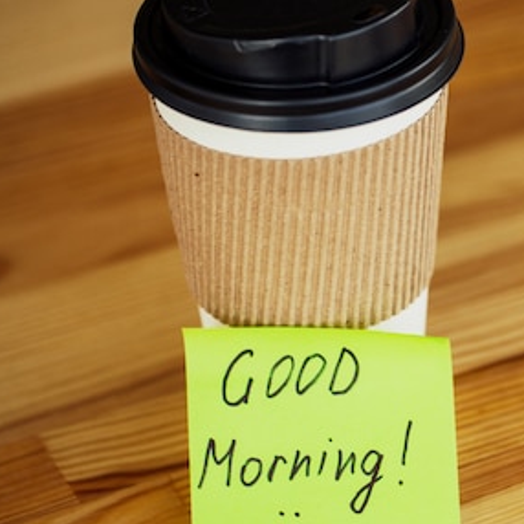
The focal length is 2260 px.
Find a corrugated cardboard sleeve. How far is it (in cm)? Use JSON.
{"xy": [308, 228], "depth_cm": 63.2}
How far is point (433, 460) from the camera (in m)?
0.67
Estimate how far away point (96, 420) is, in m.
0.73
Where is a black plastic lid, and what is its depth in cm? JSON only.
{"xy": [295, 33], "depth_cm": 60.3}
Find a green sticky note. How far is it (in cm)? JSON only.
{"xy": [319, 449], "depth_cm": 66.0}
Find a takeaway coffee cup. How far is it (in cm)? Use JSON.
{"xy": [303, 125], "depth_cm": 60.5}
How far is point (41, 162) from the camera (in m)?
0.84
